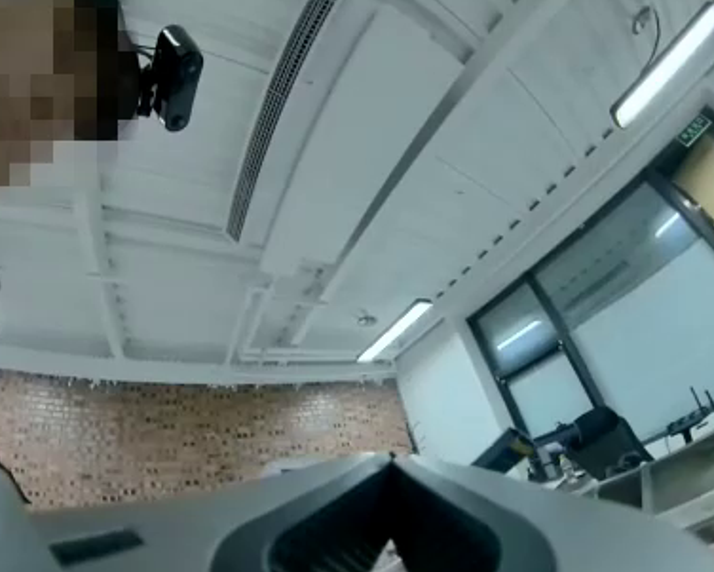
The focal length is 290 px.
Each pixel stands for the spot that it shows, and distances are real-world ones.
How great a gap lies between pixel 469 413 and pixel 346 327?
5.952 feet

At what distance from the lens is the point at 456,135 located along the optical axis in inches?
74.94

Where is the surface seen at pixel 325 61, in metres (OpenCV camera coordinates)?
(-0.170, -1.031, 1.162)

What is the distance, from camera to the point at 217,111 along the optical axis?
1.478 meters

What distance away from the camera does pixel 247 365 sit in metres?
3.549

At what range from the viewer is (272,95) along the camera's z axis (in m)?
1.232

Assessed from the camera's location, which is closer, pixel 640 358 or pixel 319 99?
pixel 319 99

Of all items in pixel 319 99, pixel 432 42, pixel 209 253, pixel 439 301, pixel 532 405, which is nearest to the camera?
pixel 432 42

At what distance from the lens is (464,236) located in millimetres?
2803

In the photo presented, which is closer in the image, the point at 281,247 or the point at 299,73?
the point at 299,73

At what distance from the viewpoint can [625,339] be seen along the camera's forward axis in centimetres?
201.7

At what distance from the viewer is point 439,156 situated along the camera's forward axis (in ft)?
6.645

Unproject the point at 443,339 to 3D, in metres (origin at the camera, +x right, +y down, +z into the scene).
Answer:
(1.089, 0.673, 3.471)

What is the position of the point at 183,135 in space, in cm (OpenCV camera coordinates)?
(-104.4, -89.2, 152.2)

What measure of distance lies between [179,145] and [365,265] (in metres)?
1.817

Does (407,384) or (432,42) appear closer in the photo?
(432,42)

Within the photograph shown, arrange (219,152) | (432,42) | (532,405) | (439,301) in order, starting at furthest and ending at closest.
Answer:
(439,301) → (532,405) → (219,152) → (432,42)

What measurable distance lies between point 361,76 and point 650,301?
3017mm

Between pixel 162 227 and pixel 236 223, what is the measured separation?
682 mm

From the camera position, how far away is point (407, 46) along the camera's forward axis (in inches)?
43.06

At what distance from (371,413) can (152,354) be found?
292.8 cm

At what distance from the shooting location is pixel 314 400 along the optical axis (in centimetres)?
370.4

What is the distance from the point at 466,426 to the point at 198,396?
320.0 cm
